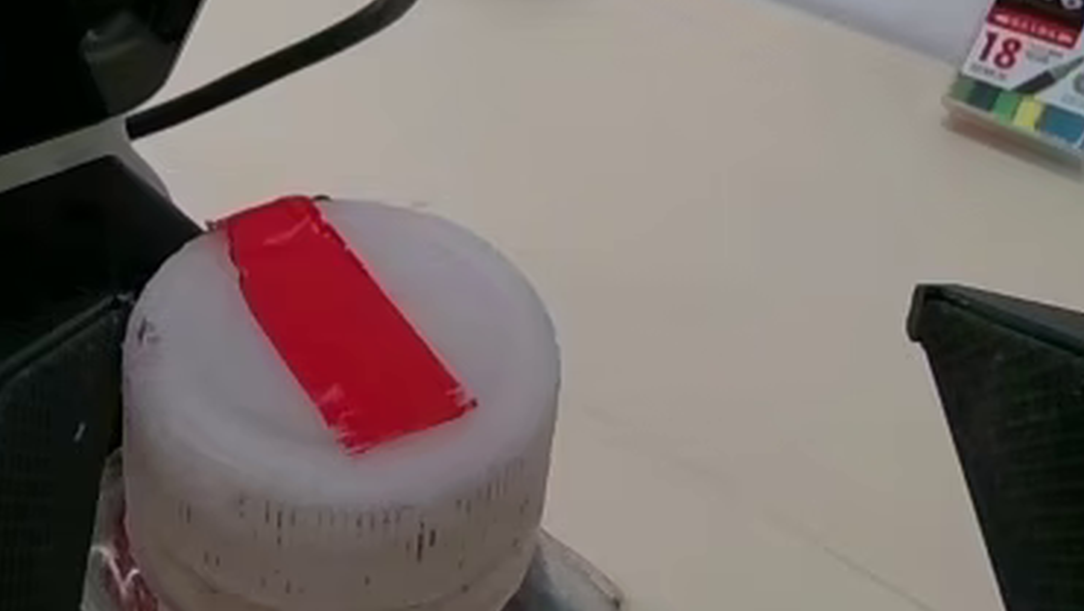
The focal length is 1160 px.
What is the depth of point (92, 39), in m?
0.127
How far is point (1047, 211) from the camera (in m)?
0.499
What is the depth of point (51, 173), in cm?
15.5
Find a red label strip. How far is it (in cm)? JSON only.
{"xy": [352, 349], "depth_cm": 9.9}
